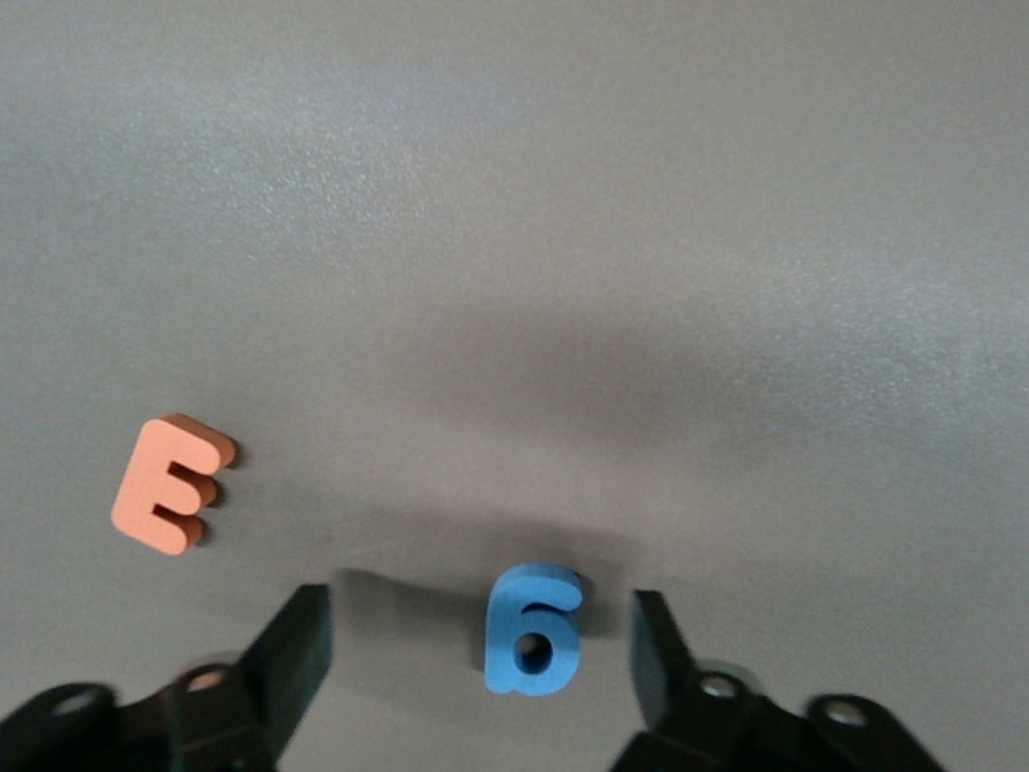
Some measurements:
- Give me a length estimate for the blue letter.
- My estimate is 3.4cm.
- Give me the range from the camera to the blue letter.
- Roughly 15.2cm from the viewpoint.
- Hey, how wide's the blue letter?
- Just about 2.2cm.
